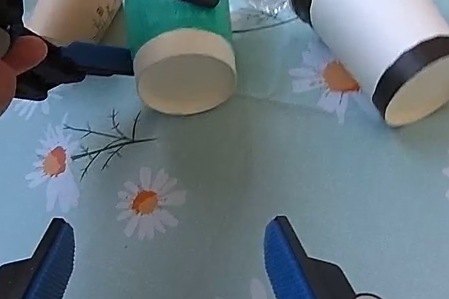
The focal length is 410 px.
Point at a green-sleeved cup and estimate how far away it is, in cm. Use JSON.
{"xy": [179, 45], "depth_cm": 20.2}
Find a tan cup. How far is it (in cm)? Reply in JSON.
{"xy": [75, 12], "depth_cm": 27.4}
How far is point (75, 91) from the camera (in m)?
0.294
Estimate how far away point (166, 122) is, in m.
0.247
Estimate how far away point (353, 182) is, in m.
0.184
